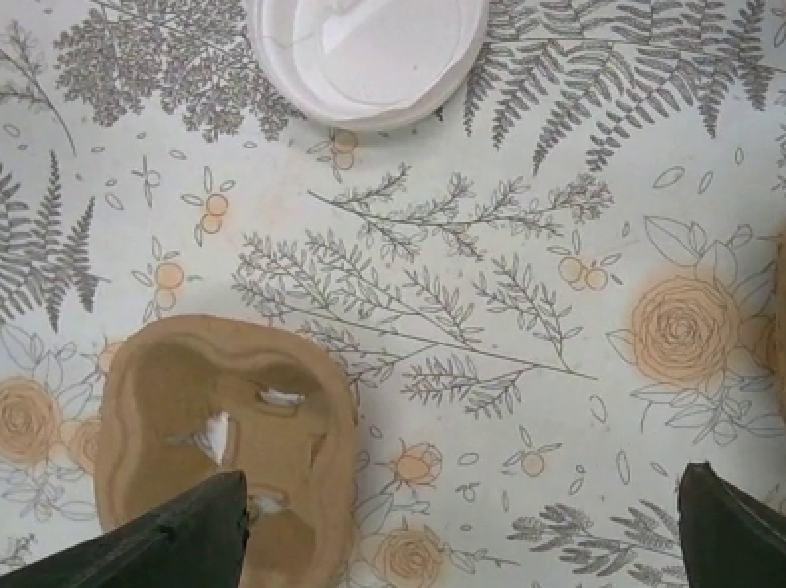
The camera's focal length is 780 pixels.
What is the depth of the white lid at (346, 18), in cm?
30.3
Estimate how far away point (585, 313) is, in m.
0.300
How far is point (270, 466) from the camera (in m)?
0.323
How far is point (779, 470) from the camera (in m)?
0.290
